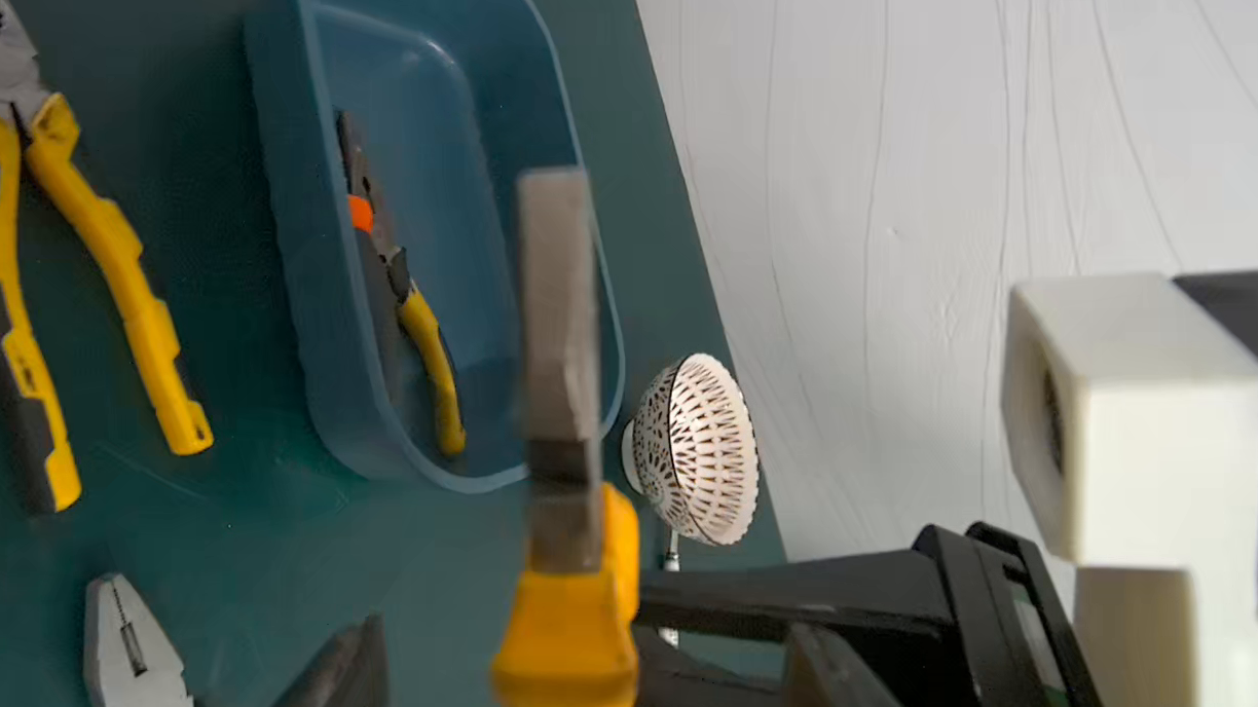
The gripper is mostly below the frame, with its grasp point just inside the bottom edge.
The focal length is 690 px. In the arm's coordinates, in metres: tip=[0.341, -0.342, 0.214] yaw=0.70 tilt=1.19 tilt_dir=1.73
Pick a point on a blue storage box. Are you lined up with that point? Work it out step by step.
Blue storage box: at (390, 28)
Spot straight below the gripper: (589, 670)
Offset right in the image ≈ 0.070 m, ignoring height (the point only appears left of the landing spot because of the viewpoint)
Offset up in the image ≈ 0.282 m
Image right, in the arm's axes = (cos(yaw), sin(yaw)) = (cos(0.70), sin(0.70)) = (0.765, 0.644)
Image up, in the arm's axes = (-sin(yaw), cos(yaw)) = (-0.644, 0.765)
Move = offset right * image right + offset up * image up = 0.070 * (0.765, 0.644) + 0.282 * (-0.644, 0.765) = (-0.128, 0.261) m
New position = tip + move = (0.341, -0.342) + (-0.128, 0.261) = (0.213, -0.081) m
Length of the move = sqrt((-0.128)^2 + 0.261^2) = 0.291 m
Lined up (within 0.02 m)? 0.291 >= 0.02, so no
